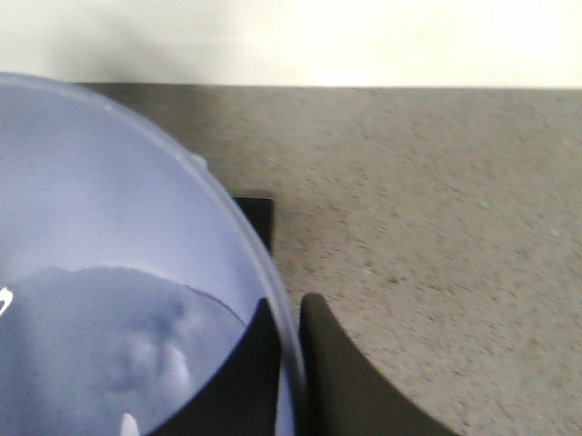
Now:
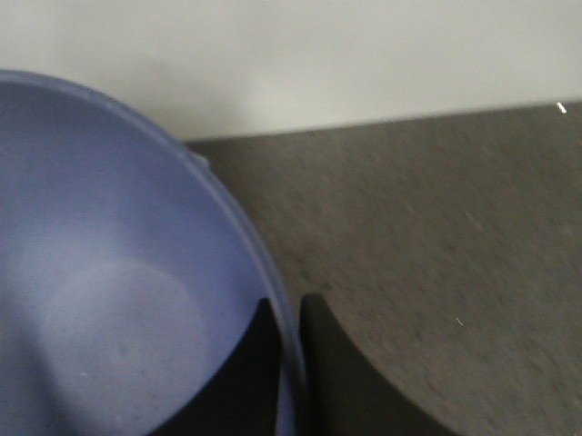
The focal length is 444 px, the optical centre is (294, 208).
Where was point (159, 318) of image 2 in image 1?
hidden
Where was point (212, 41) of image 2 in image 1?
out of view
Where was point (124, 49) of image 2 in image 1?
out of view
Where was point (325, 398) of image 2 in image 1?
on the gripper
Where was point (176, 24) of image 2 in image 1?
out of view
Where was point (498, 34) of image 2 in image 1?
out of view
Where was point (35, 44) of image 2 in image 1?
out of view
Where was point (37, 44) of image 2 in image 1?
out of view
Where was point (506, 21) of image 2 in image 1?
out of view
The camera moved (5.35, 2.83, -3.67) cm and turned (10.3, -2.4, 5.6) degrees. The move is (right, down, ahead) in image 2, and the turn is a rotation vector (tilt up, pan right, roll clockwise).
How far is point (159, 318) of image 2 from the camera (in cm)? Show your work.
Same point in image 1: hidden, so can't triangulate
Estimated depth: about 16.1 cm
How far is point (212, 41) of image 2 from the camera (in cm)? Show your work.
Same point in image 1: out of view, so can't triangulate
Estimated depth: about 35.1 cm
